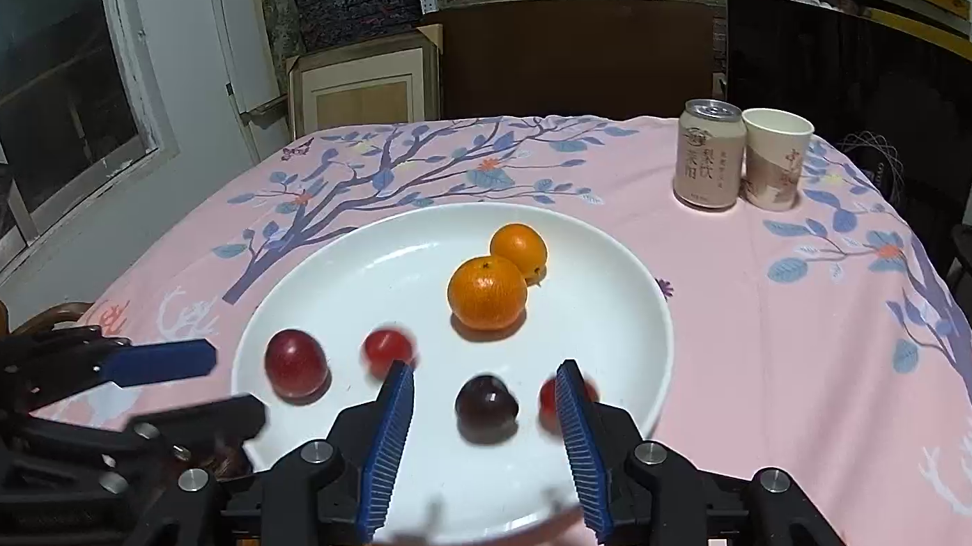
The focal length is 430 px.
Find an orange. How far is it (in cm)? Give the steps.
Location: (485, 287)
Opposite edges: (448, 299), (526, 288)
Span in the image = √((526 − 448)² + (299 − 288)²) = 79 px
Physical span ≈ 4.7 cm
Depth = focal length × physical span / span in the image = 430 × 4.7 / 79 = 25.6 cm
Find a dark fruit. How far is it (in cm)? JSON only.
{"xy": [295, 362], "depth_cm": 21.7}
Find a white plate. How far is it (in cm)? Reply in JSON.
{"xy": [597, 309], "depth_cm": 26.2}
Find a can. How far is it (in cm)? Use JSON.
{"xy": [710, 127], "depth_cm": 31.5}
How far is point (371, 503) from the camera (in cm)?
6.8
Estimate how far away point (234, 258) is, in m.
0.392
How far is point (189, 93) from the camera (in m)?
1.109
